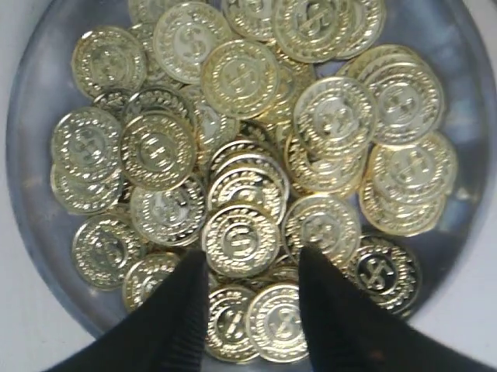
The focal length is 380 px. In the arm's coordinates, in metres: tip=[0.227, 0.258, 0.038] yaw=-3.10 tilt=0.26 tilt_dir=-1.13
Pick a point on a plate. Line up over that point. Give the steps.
Plate: at (31, 194)
Spot straight below the gripper: (260, 235)
Gap right in the picture ≈ -0.103 m
Gap up in the picture ≈ 0.014 m
Picture right, in the arm's axes = (cos(yaw), sin(yaw)) = (cos(-3.10), sin(-3.10)) = (-0.999, -0.042)
Picture up, in the arm's axes = (-sin(yaw), cos(yaw)) = (0.042, -0.999)
Move = gap right · picture right + gap up · picture up = -0.103 · (-0.999, -0.042) + 0.014 · (0.042, -0.999) = (0.103, -0.010) m
Target = tip + move = (0.227, 0.258) + (0.103, -0.010) = (0.330, 0.248) m
Length of the move = √(0.103² + (-0.010)²) = 0.103 m
Lined up already (within 0.02 m)? 0.103 ≥ 0.02, so no
